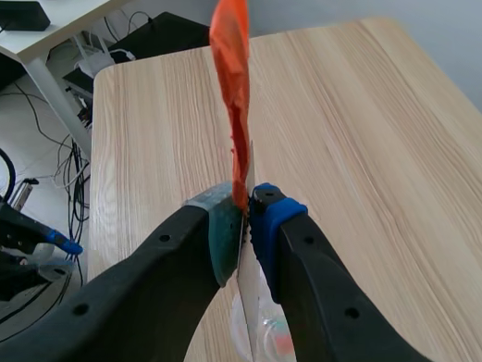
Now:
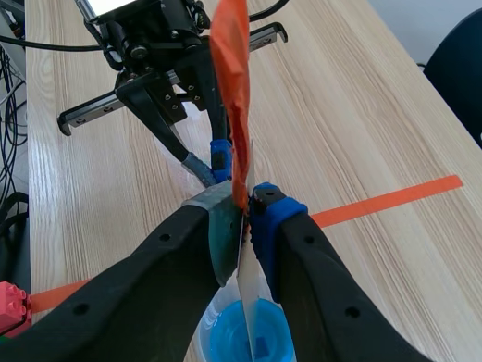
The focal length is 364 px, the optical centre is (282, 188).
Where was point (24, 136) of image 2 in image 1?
[90, 212]
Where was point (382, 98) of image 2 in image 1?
out of view
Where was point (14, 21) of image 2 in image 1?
[85, 106]
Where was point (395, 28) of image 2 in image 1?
[476, 93]
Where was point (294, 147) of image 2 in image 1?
[393, 297]
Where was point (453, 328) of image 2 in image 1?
out of view
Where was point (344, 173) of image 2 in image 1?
[462, 337]
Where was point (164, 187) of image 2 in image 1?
[238, 357]
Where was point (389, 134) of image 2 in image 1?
out of view
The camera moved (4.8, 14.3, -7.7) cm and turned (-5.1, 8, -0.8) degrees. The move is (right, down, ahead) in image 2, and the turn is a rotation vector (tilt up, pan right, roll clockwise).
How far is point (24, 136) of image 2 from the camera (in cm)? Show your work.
Match in image 1: (90, 212)
Lens distortion: too large to triangulate
Depth by eye: about 120.8 cm
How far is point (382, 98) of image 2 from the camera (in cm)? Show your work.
Match in image 1: out of view, so can't triangulate
Depth by eye: about 56.2 cm
